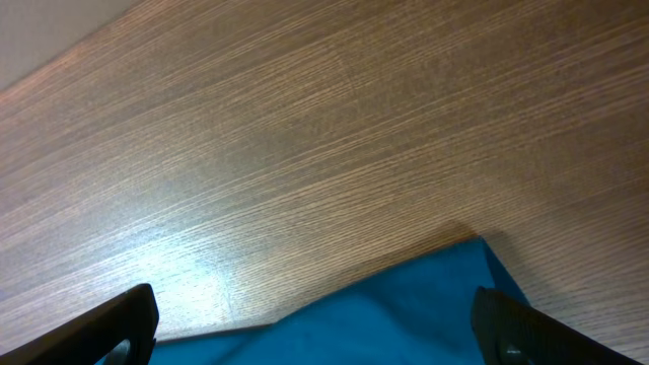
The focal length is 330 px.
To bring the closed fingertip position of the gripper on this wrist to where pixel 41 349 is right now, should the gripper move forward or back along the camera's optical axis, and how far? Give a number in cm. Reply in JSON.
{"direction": "back", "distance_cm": 3.6}

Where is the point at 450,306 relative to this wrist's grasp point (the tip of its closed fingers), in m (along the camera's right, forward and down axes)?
(0.093, 0.140, 0.055)

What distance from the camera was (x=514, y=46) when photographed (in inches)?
9.66

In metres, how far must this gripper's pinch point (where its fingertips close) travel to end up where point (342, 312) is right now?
0.17

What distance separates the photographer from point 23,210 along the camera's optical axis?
0.35 meters

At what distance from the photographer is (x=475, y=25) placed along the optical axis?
253 mm

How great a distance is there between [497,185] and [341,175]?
118mm

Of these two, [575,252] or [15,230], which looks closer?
[575,252]

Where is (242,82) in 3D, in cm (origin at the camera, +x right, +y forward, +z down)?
(-7.2, 30.0, -9.0)

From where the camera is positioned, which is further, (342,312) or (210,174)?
(210,174)

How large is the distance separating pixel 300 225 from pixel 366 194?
61 millimetres

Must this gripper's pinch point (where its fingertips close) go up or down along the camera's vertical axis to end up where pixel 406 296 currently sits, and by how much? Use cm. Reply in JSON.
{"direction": "down", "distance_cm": 5.1}

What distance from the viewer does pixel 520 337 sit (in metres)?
0.07

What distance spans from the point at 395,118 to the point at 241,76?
0.14 meters

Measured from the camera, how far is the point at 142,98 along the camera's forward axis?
0.33 m

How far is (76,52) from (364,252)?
0.37m

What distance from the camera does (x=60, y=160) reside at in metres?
0.35

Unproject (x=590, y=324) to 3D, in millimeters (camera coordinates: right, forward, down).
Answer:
(183, 222, 98)

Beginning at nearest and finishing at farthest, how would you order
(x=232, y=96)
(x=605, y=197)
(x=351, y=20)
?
(x=605, y=197), (x=351, y=20), (x=232, y=96)

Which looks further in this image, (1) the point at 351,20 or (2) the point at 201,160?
(2) the point at 201,160

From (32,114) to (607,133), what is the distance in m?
0.54

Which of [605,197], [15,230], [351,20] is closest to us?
[605,197]

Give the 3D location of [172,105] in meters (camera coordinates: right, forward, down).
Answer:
(-0.144, 0.317, -0.073)

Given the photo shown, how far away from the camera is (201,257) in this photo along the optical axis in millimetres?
298

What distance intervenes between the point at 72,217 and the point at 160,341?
15.9cm

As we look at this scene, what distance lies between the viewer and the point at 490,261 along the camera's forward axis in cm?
23.2

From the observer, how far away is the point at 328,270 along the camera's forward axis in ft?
0.88
